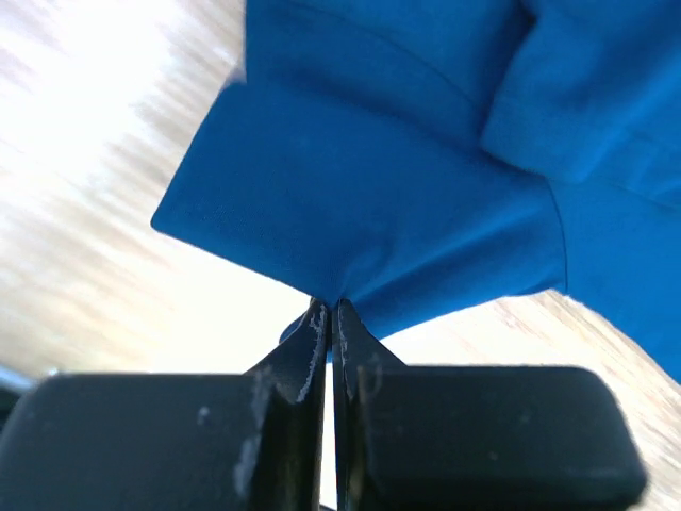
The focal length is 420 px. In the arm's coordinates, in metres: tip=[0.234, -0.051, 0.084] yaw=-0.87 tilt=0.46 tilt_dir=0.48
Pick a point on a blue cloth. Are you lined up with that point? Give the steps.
Blue cloth: pixel (424, 160)
Where the gripper would land: (318, 240)
Error right in the picture ≈ 0.049 m
Error up in the picture ≈ 0.040 m
Picture right, in the arm's axes = (cos(yaw), sin(yaw)) = (cos(-0.87), sin(-0.87)) = (0.645, -0.764)
Picture up, in the arm's axes = (-sin(yaw), cos(yaw)) = (0.764, 0.645)
Move = error right × picture right + error up × picture up = 0.049 × (0.645, -0.764) + 0.040 × (0.764, 0.645) = (0.062, -0.012) m
New position = tip + move = (0.234, -0.051) + (0.062, -0.012) = (0.296, -0.063) m
Length of the move = √(0.062² + (-0.012)²) = 0.063 m
Lined up (within 0.02 m)? 0.063 ≥ 0.02, so no
